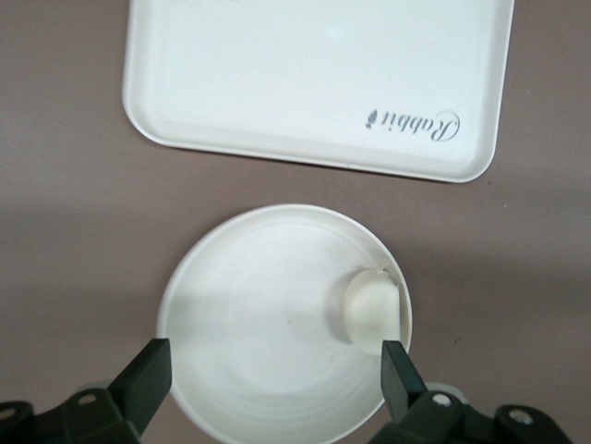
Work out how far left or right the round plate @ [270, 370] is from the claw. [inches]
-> Left 0.5 in
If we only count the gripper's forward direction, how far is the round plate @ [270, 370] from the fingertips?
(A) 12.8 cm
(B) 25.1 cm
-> (A)
